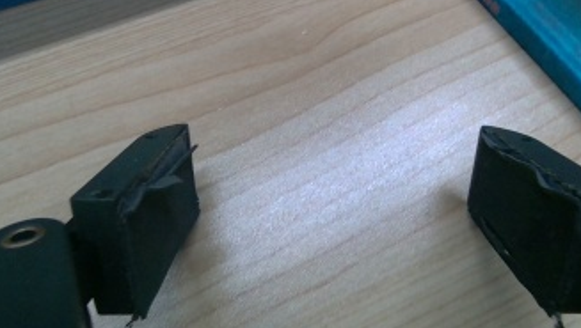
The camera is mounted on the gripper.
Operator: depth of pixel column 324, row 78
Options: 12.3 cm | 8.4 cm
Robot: 12.3 cm
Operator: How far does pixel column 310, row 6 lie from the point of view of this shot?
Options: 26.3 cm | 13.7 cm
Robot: 13.7 cm
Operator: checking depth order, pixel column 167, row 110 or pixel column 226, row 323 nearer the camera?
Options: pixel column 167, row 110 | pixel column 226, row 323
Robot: pixel column 226, row 323
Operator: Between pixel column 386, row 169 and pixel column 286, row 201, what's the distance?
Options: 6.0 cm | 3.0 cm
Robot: 3.0 cm
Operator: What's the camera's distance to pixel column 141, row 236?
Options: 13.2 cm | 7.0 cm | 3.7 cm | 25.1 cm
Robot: 7.0 cm
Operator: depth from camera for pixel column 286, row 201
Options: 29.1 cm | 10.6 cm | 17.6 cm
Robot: 10.6 cm
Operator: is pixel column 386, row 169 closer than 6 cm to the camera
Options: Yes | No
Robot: No
